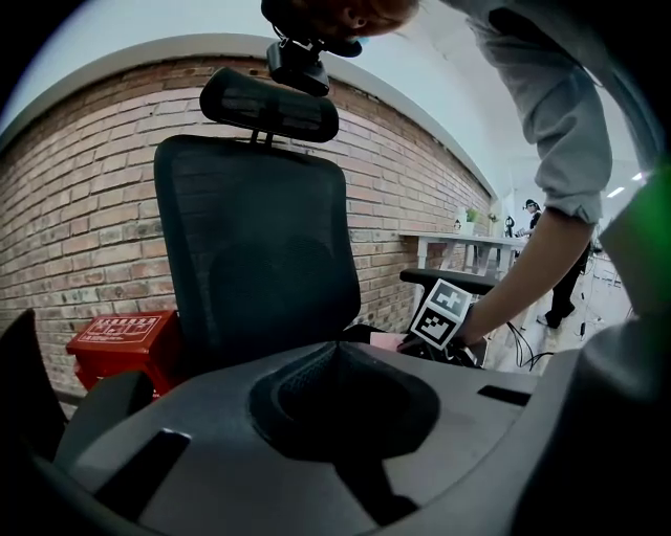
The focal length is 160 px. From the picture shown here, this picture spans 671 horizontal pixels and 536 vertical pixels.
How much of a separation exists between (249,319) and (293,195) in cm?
32.4

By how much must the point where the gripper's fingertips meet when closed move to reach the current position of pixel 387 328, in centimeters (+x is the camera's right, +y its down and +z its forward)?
(35.1, 34.5, 84.8)

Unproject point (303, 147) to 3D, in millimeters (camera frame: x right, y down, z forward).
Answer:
(-111, -467, 520)

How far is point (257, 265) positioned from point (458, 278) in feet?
1.616

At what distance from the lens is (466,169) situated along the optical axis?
4.092 feet

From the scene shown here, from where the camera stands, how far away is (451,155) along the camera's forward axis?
105.8 cm

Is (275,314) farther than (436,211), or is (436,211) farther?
(436,211)

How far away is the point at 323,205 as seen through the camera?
0.446 metres

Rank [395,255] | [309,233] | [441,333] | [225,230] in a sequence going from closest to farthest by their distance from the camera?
1. [441,333]
2. [225,230]
3. [309,233]
4. [395,255]

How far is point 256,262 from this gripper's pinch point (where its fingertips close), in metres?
0.285

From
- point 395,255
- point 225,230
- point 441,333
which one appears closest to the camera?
point 441,333

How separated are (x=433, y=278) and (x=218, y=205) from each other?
0.537 m

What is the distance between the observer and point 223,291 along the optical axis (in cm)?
27.7

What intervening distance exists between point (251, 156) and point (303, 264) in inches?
12.40

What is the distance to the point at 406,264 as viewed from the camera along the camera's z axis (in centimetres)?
92.7

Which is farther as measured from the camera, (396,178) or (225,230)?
(396,178)

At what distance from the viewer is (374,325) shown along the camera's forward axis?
0.885 meters

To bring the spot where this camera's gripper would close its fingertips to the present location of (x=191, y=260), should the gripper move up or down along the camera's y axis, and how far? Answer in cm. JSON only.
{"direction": "up", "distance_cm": 6.7}

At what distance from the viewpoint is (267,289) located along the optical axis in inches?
13.25

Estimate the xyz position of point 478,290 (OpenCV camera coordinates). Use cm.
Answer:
(36.2, 5.8, 30.5)

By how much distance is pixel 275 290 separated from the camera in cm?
34.7

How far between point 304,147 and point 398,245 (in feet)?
2.264

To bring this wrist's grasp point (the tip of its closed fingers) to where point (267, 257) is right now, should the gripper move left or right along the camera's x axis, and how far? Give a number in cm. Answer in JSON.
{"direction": "left", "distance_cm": 15.4}

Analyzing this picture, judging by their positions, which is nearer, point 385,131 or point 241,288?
point 241,288

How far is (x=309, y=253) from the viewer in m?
0.410

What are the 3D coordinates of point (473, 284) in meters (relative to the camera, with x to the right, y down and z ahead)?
(0.350, 0.042, 0.314)

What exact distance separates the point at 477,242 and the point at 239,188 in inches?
38.75
